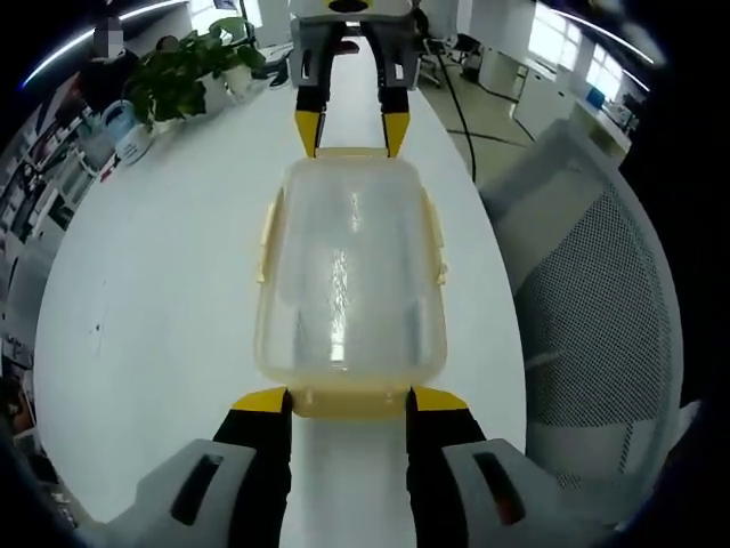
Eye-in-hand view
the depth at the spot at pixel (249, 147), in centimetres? 35.8
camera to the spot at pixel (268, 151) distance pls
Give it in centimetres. 34.6
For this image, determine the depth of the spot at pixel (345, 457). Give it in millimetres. 165
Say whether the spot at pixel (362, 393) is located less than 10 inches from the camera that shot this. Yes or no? yes
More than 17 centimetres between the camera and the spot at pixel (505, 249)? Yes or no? yes
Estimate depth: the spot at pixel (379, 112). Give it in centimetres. 39.6
